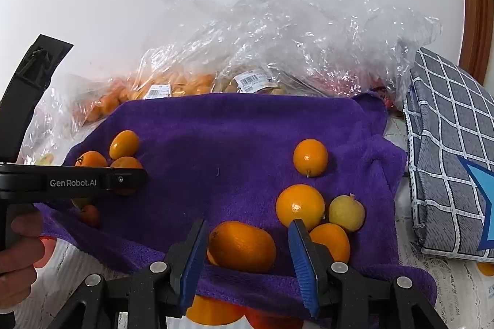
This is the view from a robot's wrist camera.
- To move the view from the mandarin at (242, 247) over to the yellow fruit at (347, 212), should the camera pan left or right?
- Right
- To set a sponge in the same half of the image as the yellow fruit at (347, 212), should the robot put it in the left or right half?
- Right
